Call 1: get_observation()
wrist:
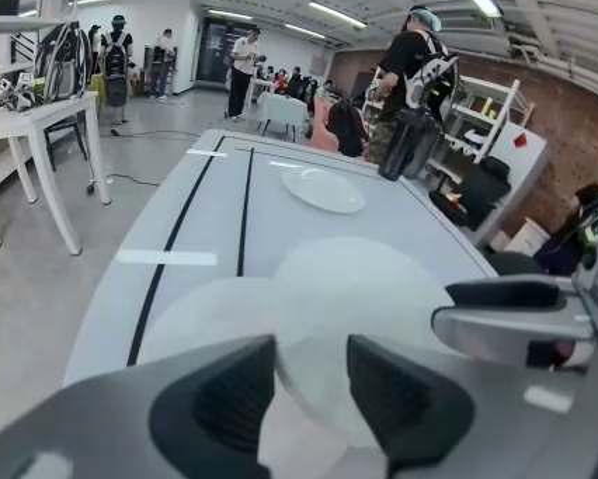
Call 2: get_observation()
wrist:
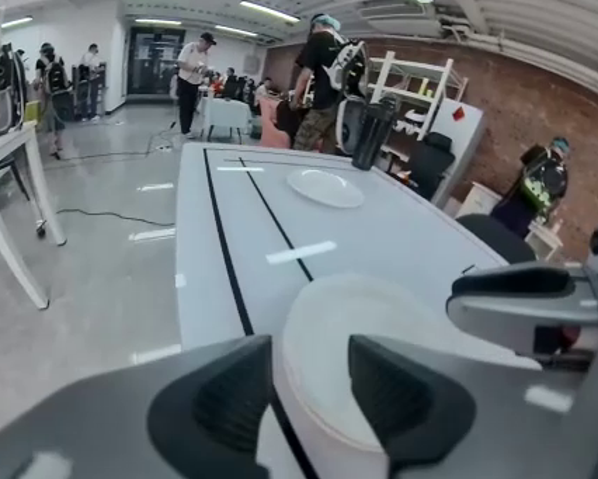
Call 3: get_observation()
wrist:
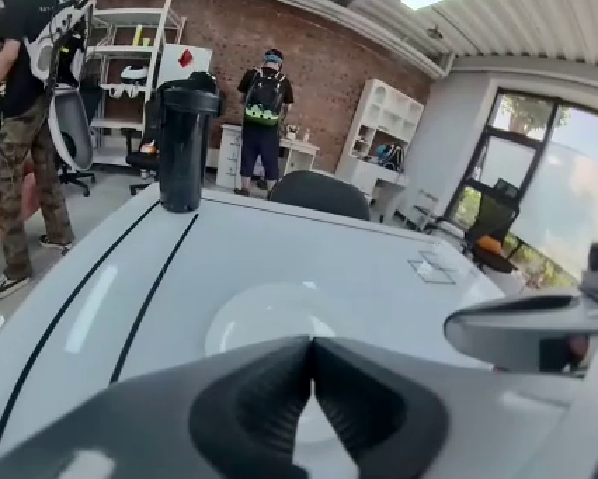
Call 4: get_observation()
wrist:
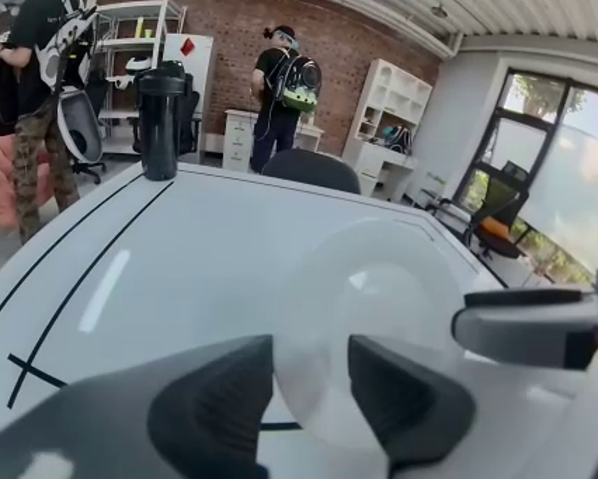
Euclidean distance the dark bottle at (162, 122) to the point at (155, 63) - 246.4 centimetres
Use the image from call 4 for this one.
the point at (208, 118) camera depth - 259.0 centimetres
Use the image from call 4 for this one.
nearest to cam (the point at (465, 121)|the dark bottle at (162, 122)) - the dark bottle at (162, 122)
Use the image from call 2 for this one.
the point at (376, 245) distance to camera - 29.1 centimetres
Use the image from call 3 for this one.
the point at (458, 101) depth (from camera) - 237.6 centimetres
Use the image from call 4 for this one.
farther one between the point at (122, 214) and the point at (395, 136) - the point at (395, 136)
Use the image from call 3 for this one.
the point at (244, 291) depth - 22.3 centimetres
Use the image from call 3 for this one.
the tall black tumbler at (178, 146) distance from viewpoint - 26.1 centimetres
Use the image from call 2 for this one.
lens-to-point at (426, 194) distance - 203.7 centimetres
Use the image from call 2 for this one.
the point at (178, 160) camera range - 228.1 centimetres
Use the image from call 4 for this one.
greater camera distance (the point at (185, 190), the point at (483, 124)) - the point at (483, 124)
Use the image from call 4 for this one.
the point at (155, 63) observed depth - 159.2 centimetres
